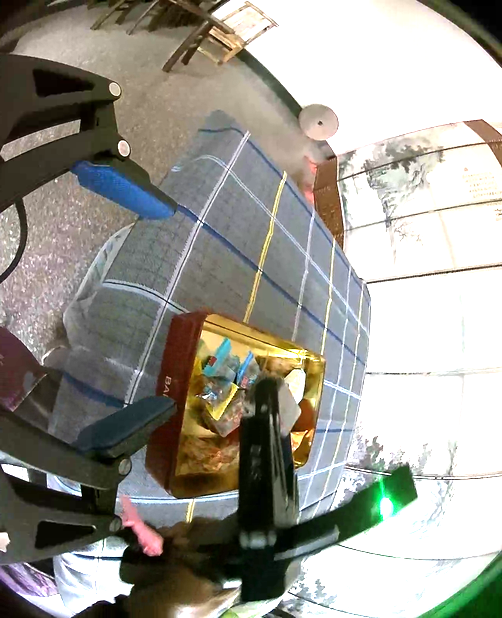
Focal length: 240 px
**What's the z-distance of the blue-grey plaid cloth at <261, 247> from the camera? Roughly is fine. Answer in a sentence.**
It's 33 cm away.

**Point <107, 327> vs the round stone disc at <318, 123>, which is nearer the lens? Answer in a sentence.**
Point <107, 327> is nearer the lens.

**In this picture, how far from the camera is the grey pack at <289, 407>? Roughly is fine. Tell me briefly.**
About 19 cm from the camera.

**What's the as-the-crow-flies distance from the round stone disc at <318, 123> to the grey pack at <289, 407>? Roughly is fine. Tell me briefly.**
Roughly 290 cm.

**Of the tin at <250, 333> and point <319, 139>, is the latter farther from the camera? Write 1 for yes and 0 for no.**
1

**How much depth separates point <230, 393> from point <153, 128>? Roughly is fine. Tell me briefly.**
63 cm.

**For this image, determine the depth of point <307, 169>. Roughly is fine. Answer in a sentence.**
It's 197 cm away.

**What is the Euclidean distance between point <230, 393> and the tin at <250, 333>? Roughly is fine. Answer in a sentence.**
My estimate is 6 cm.

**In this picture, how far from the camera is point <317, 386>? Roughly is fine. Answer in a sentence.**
The camera is 33 cm from point <317, 386>.

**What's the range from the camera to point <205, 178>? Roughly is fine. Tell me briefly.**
Maybe 26 cm.

